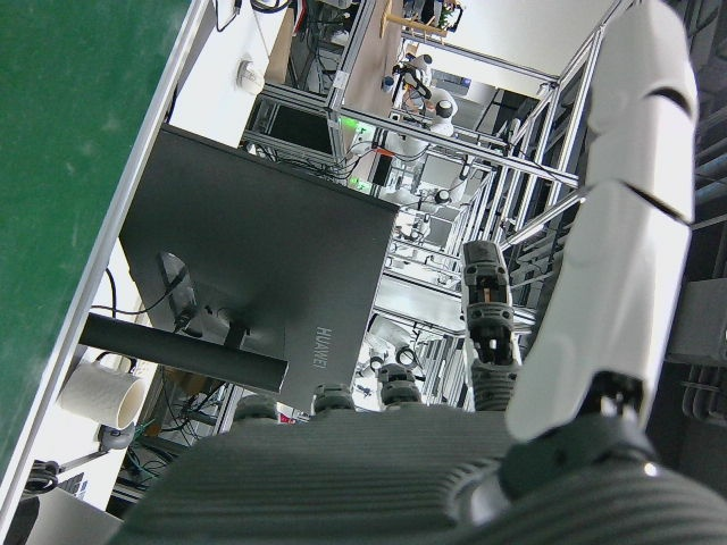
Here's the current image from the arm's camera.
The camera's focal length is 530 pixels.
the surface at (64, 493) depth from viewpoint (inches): 29.9
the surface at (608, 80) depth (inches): 3.4
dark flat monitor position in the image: (262, 285)
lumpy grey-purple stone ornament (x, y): lumpy grey-purple stone ornament not visible
